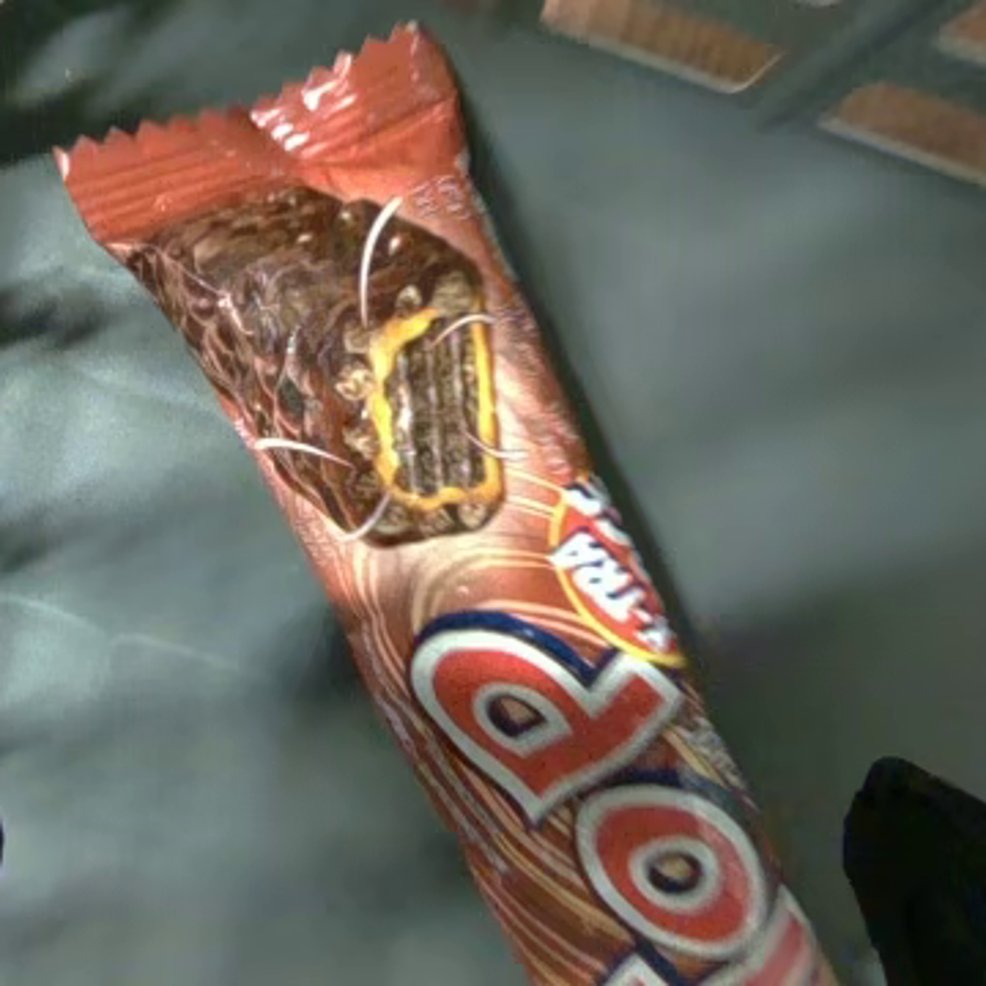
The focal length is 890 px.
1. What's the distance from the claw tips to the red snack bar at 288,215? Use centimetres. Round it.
7 centimetres from the fingertips.
